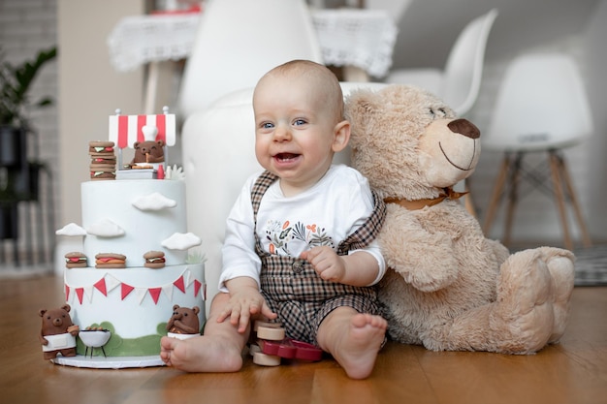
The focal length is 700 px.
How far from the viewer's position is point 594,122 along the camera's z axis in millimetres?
4039

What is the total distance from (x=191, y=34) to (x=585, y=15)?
256 centimetres

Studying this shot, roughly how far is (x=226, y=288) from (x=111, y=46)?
5.16 feet

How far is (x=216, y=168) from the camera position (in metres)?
1.45

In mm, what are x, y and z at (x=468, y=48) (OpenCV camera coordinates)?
(582, -540, 2451)

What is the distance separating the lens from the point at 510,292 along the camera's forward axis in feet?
3.60

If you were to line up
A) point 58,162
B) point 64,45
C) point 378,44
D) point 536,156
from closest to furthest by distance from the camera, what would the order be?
point 378,44 < point 64,45 < point 536,156 < point 58,162

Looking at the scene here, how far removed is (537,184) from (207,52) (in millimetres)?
2457

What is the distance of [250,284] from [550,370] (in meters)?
0.49

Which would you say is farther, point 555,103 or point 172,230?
point 555,103

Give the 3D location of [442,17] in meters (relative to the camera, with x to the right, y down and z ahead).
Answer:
(0.74, -0.98, 3.70)

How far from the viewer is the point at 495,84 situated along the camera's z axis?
418 cm

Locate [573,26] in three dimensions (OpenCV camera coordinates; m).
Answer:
(1.58, -1.03, 4.07)

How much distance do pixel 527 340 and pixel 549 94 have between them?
7.94 ft

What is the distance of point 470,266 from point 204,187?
0.60m

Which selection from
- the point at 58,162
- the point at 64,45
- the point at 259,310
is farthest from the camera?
the point at 58,162

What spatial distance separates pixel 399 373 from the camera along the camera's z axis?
101 centimetres

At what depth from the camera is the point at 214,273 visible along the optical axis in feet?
4.84

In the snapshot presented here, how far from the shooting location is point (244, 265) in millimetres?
1188

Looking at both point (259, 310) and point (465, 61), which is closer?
point (259, 310)

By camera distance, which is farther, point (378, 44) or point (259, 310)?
point (378, 44)

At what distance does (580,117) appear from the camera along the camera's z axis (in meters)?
3.23

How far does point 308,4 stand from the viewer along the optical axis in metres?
3.44
